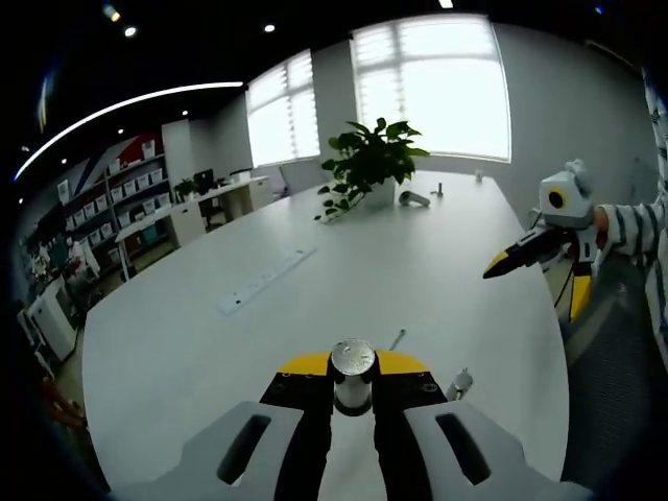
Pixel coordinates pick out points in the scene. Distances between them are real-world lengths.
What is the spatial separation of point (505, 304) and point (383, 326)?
8.87 inches

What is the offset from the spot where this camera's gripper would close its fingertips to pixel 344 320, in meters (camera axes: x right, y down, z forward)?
(-0.010, 0.045, 0.221)

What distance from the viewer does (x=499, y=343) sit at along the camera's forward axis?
0.246 metres

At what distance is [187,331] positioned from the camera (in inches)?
12.53

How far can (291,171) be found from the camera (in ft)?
4.331

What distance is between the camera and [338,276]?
453mm

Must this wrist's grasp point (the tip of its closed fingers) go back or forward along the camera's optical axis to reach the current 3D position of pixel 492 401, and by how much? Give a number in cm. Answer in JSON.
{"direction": "forward", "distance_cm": 6.0}

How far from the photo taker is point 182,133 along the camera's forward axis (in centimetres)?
344.7

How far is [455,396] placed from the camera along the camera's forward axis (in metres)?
0.157

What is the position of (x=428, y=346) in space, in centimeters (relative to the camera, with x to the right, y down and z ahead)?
(11.0, 12.5, 27.3)

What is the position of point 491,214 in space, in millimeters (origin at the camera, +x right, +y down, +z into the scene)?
(547, -157, 714)

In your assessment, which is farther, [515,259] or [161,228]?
[161,228]

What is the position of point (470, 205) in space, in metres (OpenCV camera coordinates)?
(0.518, -0.214, 0.826)

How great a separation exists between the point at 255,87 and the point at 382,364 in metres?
4.671

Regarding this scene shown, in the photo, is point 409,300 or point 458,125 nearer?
point 409,300

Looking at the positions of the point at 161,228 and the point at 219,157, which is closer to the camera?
the point at 161,228

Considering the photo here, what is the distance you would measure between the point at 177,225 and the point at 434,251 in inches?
107.94

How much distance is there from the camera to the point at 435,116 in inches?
74.78

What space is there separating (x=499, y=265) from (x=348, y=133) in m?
0.718

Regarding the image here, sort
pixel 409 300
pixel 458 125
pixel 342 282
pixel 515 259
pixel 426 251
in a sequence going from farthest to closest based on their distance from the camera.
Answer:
pixel 458 125 → pixel 426 251 → pixel 342 282 → pixel 409 300 → pixel 515 259

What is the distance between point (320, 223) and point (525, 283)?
63.6 cm

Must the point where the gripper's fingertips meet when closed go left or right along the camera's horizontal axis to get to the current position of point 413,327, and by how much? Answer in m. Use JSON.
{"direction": "right", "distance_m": 0.093}

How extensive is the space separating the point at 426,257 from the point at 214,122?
5891 millimetres

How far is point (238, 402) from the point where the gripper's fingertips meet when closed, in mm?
213

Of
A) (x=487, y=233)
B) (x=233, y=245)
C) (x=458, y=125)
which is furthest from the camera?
(x=458, y=125)

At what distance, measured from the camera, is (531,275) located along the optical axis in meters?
0.364

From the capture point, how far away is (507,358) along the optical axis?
22.0cm
